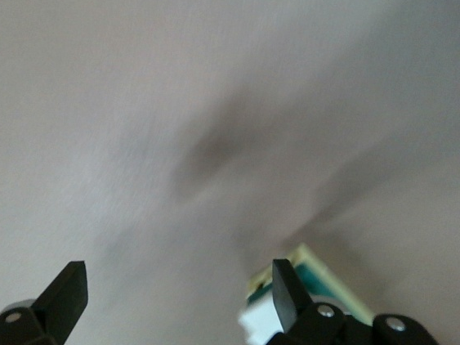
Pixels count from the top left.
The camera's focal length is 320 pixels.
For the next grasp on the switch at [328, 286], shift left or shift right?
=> That's right.
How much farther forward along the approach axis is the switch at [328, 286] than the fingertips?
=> Something like 1.0 cm.
